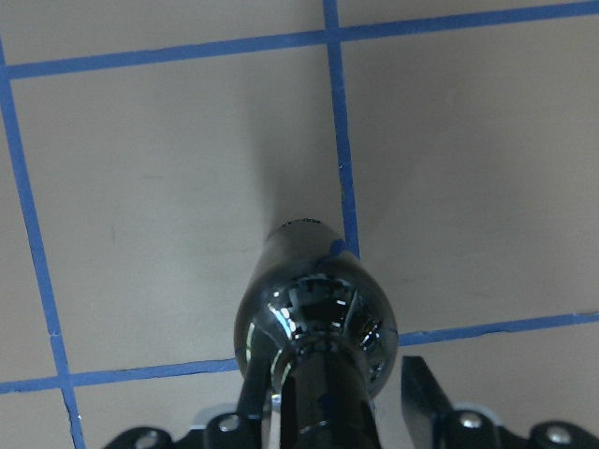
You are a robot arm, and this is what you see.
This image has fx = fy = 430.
estimated depth of pixel (505, 381) ... 0.362 m.
depth of pixel (275, 135) ... 0.322 m.
camera depth of pixel (430, 183) ... 0.332 m.
point-to-point distance pixel (430, 183)–pixel (443, 18) ... 0.120 m.
pixel (443, 18) depth estimate ... 0.313 m.
pixel (357, 147) z distance from camera ... 0.325 m.
